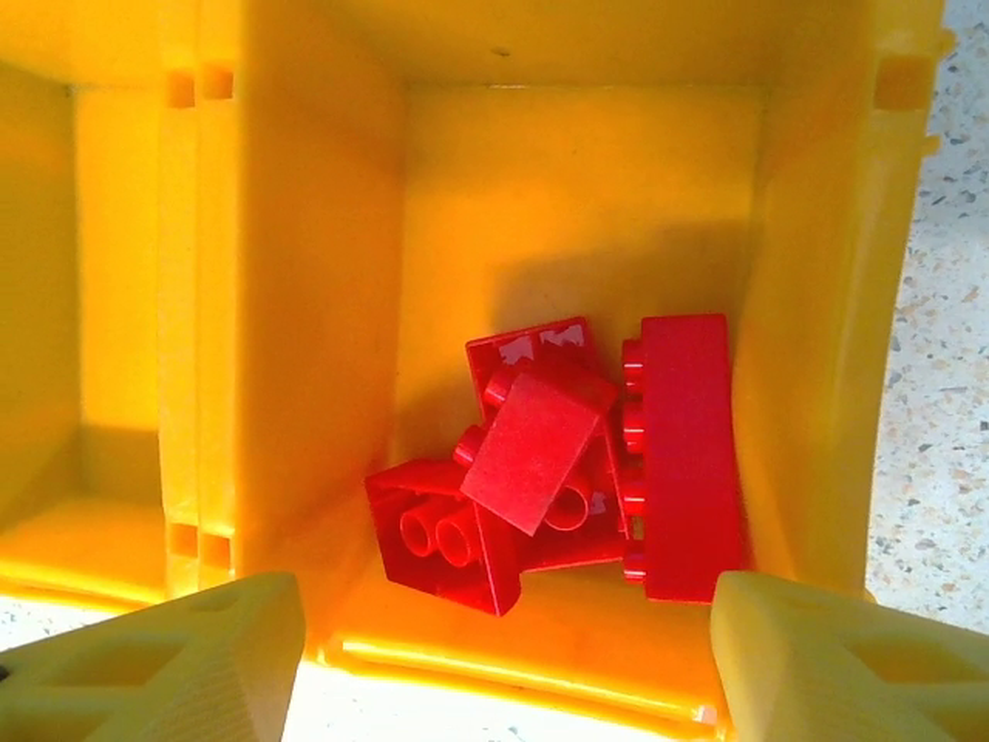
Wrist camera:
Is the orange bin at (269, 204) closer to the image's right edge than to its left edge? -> No
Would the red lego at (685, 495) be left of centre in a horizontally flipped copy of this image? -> Yes
